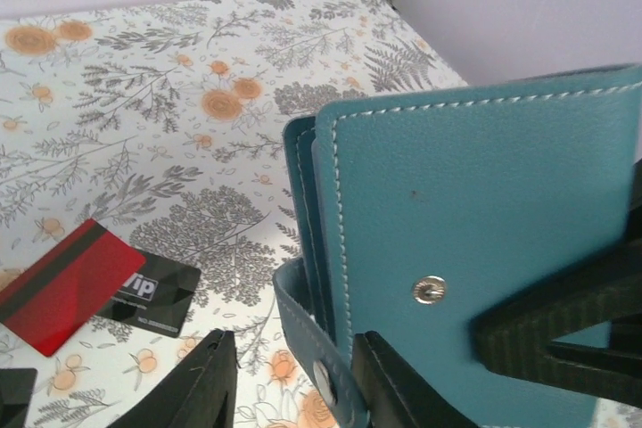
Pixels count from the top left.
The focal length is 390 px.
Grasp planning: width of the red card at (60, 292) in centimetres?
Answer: 5.3 cm
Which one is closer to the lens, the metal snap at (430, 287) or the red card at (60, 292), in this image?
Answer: the metal snap
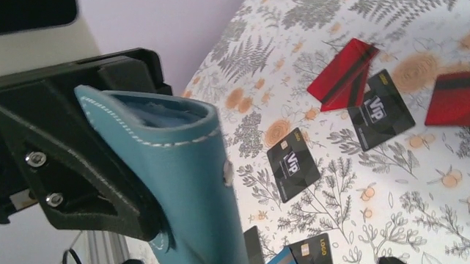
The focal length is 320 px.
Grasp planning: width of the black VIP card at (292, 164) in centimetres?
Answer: 5.2 cm
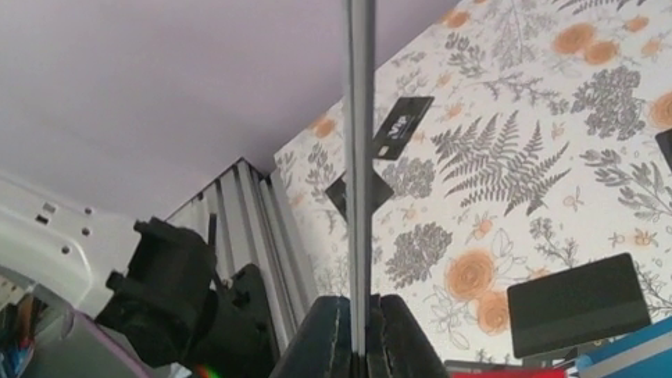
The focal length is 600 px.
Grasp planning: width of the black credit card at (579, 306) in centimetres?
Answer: 4.8 cm
